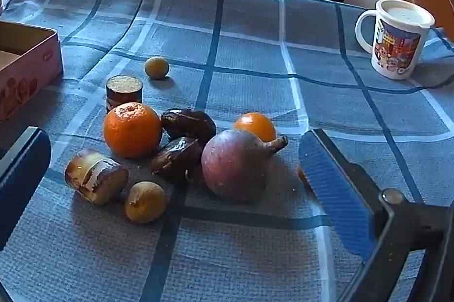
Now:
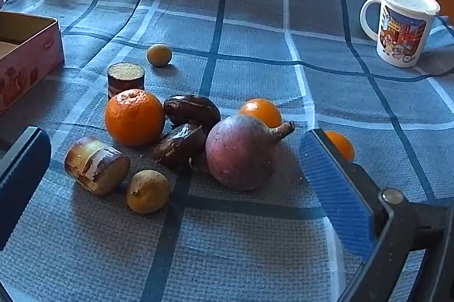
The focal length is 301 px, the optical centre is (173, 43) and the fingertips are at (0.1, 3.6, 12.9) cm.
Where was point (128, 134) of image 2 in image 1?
[126, 146]
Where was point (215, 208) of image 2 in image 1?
[211, 218]
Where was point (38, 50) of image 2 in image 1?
[38, 61]
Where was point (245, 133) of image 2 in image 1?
[239, 147]
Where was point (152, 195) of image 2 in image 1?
[149, 206]
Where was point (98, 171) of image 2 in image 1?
[97, 183]
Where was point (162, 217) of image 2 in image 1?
[159, 226]
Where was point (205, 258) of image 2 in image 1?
[201, 266]
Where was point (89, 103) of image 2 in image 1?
[88, 114]
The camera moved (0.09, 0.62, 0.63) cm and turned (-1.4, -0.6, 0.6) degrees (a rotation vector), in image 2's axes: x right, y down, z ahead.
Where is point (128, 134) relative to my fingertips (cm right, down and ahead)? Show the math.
In image 1: (126, 146)
Lens distortion: small
Corrected for the turn = (126, 146) rotated by (1.4, 0.6, -0.6) degrees = (131, 138)
Parallax in y = 138 − 134 = 4 px, too small to triangulate
Depth by eye ≈ 21.1 cm
Right of the camera ≈ -3.3 cm
Down from the camera ≈ 6.6 cm
Offset = (right, down, depth) − fingertips = (-3.3, 6.6, 21.1) − (0.1, 3.6, 12.9) = (-3.4, 3.0, 8.2) cm
If I closed now, would that point be between the fingertips? no
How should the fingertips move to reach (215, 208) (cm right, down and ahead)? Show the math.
In image 1: (211, 218)
Lens distortion: too large to triangulate
Depth by eye ≈ 17.2 cm
Right of the camera ≈ 2.7 cm
Down from the camera ≈ 10.6 cm
Offset = (right, down, depth) − fingertips = (2.7, 10.6, 17.2) − (0.1, 3.6, 12.9) = (2.6, 7.0, 4.3) cm
If I closed now, would that point be between the fingertips? no
